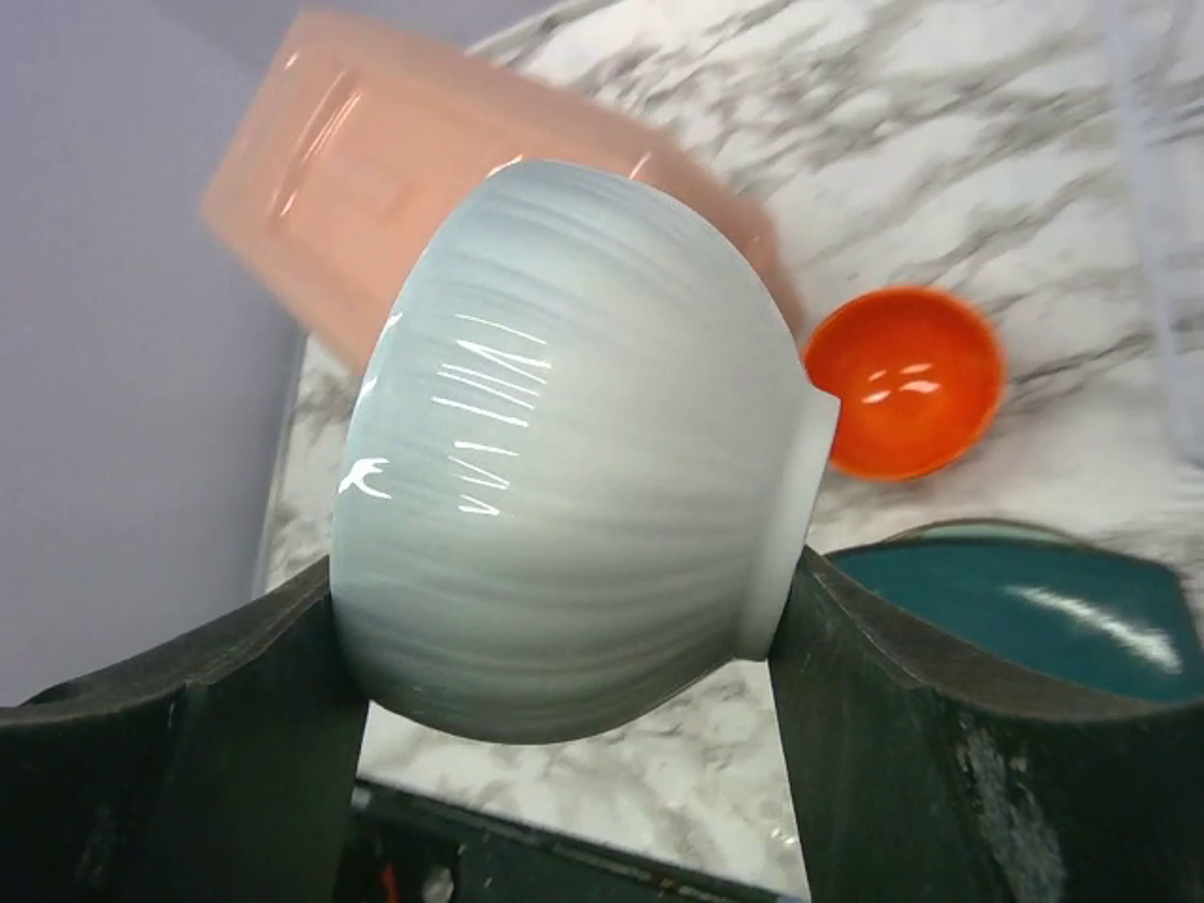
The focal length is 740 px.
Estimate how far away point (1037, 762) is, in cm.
5.3
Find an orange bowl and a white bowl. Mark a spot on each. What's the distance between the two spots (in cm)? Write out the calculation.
Orange bowl: pixel (909, 358), depth ≈ 43.0 cm
White bowl: pixel (591, 433), depth ≈ 10.1 cm
Gap in the image plane ≈ 18.7 cm
Depth gap = 43.0 - 10.1 = 32.9 cm
Distance = √(gap in the image plane² + depth gap²) = √(18.7² + 32.9²) = 37.8 cm
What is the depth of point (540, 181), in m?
0.12
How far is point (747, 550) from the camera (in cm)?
11.4
